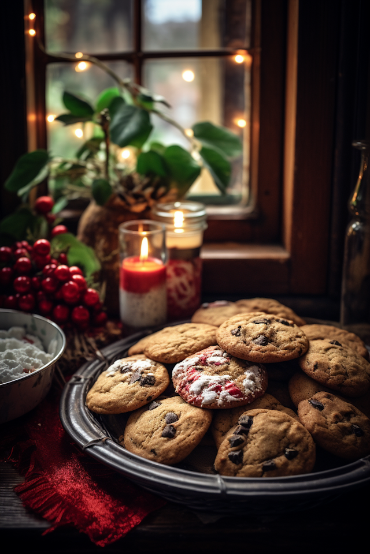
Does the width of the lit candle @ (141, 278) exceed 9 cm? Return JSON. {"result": false}
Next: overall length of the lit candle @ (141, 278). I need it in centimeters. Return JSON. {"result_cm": 10.1}
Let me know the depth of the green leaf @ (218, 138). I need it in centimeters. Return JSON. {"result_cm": 72.1}
